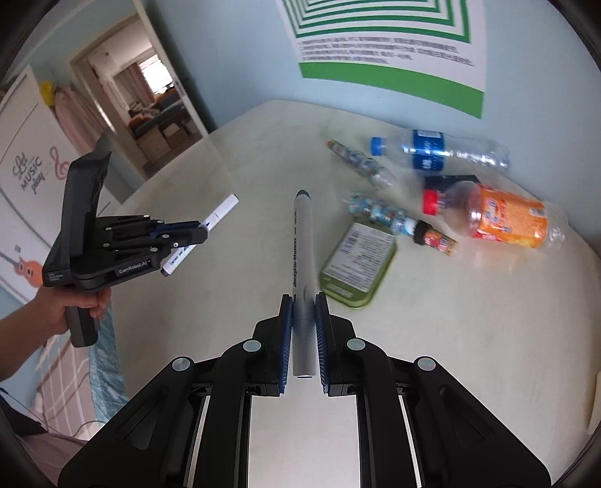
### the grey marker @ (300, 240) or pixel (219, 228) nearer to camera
grey marker @ (300, 240)

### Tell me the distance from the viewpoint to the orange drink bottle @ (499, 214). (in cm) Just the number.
18

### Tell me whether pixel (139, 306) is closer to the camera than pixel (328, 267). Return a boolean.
False

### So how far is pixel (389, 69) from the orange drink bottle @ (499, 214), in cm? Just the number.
33

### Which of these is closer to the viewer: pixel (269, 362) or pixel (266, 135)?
pixel (269, 362)

